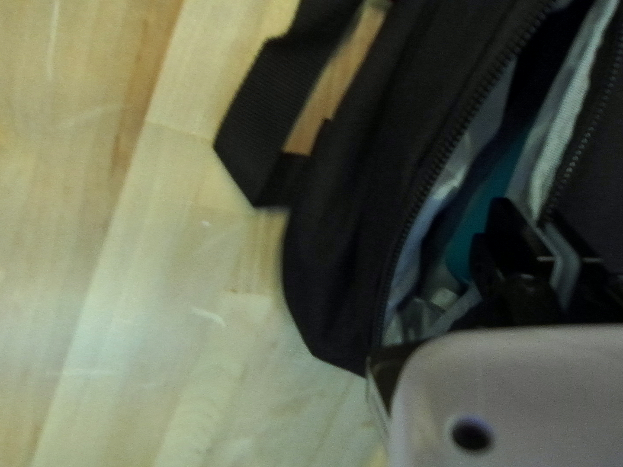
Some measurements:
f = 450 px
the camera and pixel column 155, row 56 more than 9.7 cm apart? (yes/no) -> yes
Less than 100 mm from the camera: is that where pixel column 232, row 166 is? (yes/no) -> no
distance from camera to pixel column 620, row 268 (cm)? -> 24.0 cm
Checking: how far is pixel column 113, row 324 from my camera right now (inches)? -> 8.0 in
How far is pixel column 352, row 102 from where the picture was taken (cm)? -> 18.5 cm
